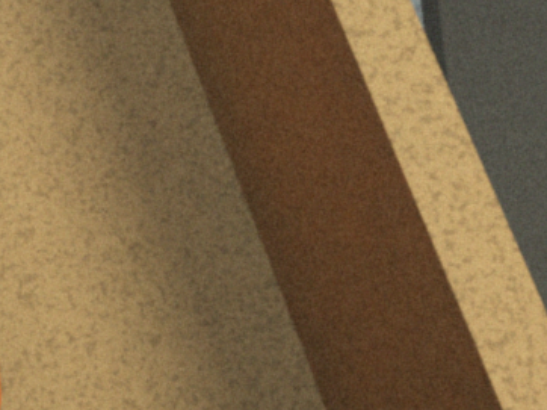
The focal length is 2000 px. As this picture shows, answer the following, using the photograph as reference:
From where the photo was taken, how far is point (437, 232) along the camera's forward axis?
0.348m

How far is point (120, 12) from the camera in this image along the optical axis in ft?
1.623

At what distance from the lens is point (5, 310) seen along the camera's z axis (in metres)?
0.459

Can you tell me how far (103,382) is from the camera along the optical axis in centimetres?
45.4

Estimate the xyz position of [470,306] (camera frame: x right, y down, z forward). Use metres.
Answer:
(0.034, 0.017, 0.343)

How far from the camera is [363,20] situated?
14.36 inches

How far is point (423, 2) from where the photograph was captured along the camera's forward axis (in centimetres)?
50.2

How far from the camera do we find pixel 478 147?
47.9 cm

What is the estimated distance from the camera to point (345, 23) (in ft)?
1.195

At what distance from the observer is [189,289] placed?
0.466 m

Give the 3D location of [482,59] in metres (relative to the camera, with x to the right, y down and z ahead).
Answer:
(0.051, -0.035, 0.489)
